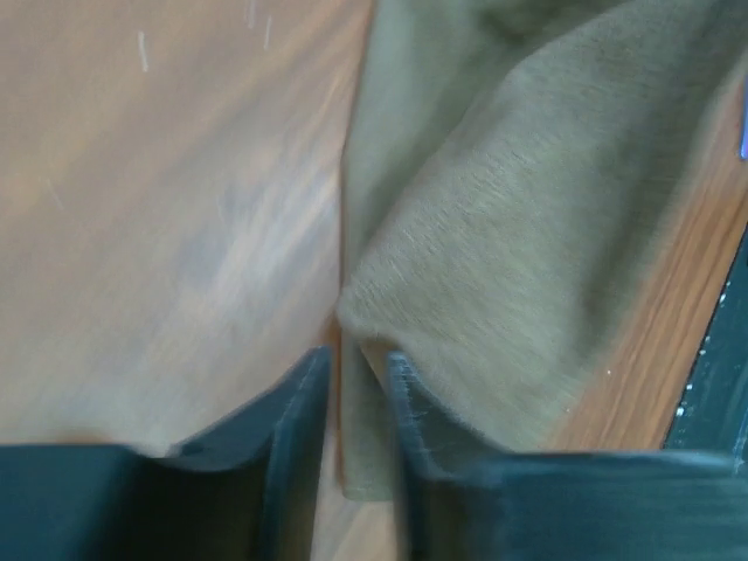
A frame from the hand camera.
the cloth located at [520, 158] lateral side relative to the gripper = right
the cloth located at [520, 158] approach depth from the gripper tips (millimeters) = 230
